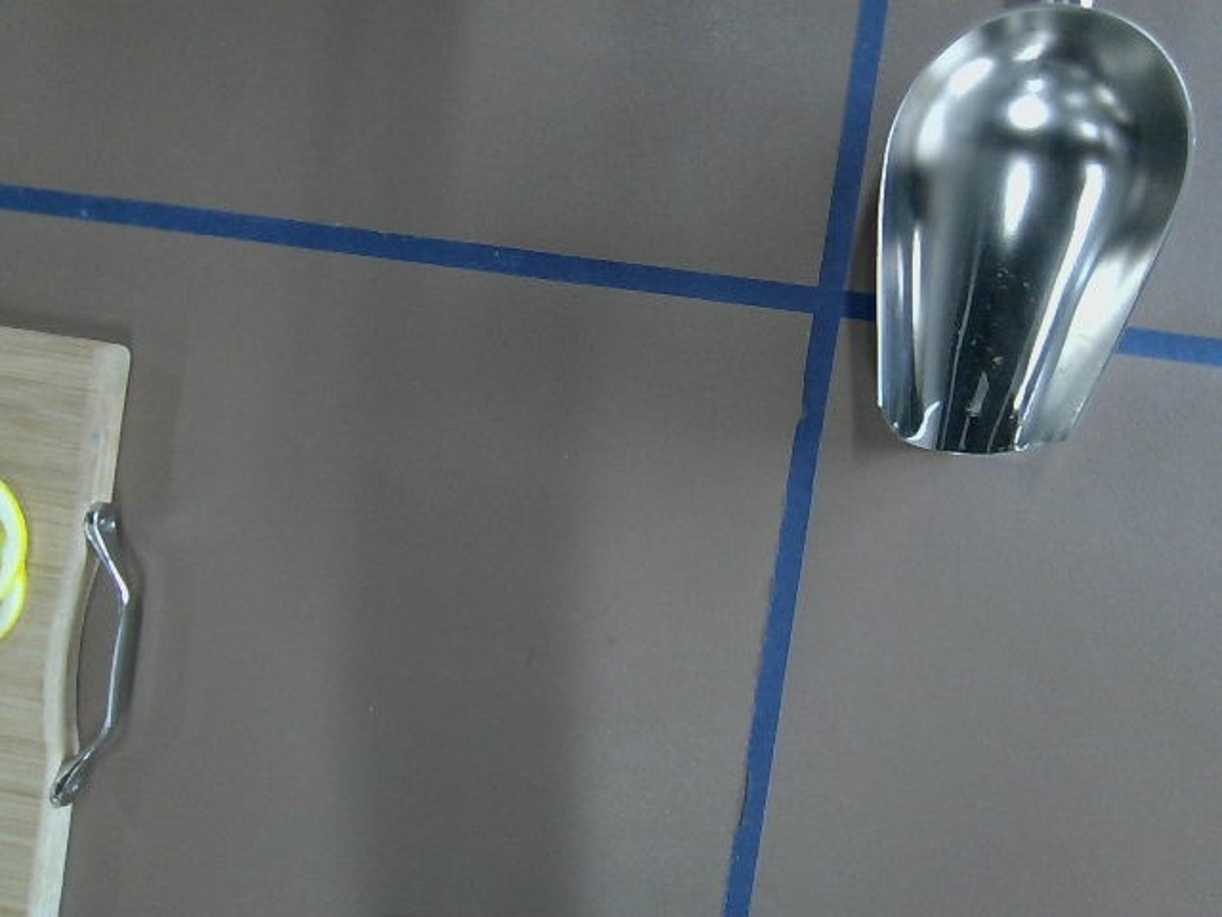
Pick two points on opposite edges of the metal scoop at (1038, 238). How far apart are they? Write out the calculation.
Real size ≈ 9.4 cm
Edge pixels: (879, 181), (1147, 277)
Apparent size = √((1147 − 879)² + (277 − 181)²) = 285 px
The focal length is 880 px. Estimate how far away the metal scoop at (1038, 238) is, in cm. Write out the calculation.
Distance from the camera = focal length × real size / apparent size = 880 × 9.4 / 285 = 29.0 cm
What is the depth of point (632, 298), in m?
0.332
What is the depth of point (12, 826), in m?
0.338
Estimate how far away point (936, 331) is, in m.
0.306
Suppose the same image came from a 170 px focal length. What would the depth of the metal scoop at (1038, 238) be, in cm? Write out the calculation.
Distance from the camera = focal length × real size / apparent size = 170 × 9.4 / 285 = 5.6 cm
